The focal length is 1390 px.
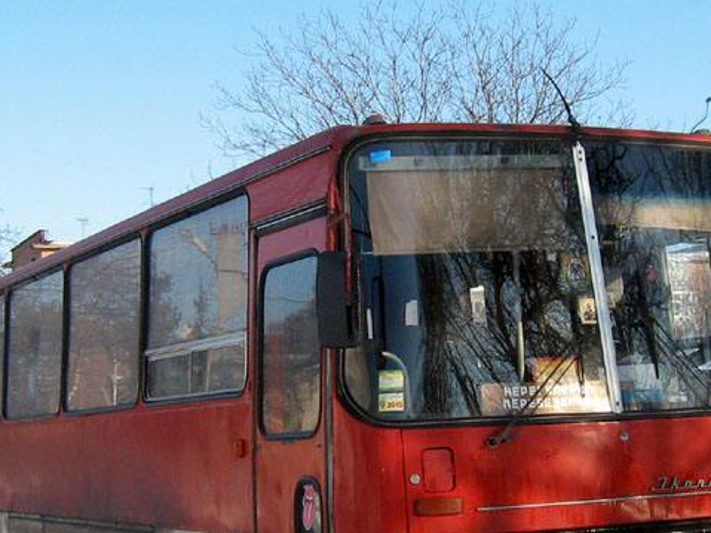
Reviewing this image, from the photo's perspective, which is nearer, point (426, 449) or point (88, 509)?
point (426, 449)

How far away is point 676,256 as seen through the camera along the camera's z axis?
670 cm

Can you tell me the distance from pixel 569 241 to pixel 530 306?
41 cm

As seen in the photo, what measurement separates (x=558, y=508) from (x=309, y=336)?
1.45 metres

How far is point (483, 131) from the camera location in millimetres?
6588

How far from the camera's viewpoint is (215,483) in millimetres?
7494

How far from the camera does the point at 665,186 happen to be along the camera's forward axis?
268 inches

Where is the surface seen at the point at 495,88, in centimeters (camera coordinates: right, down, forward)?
(247, -313, 2465)

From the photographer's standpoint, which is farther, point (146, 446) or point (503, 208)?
point (146, 446)

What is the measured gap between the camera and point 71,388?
1002cm

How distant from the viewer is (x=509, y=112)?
2434cm

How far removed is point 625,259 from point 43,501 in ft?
18.8

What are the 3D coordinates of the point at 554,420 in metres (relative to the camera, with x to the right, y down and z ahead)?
(0.89, 0.69, 6.18)

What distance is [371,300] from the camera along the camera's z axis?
20.2ft

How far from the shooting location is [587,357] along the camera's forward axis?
6368 millimetres

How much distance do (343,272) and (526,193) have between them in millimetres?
1069

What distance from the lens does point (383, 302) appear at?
6.16m

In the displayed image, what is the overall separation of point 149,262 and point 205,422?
150 centimetres

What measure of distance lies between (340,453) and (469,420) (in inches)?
23.4

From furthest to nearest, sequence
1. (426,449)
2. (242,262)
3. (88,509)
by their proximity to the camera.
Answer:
(88,509), (242,262), (426,449)

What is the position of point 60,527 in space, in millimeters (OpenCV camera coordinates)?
(-2184, 1931, 10170)

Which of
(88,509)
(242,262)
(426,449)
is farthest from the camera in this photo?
(88,509)

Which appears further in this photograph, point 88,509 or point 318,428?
point 88,509
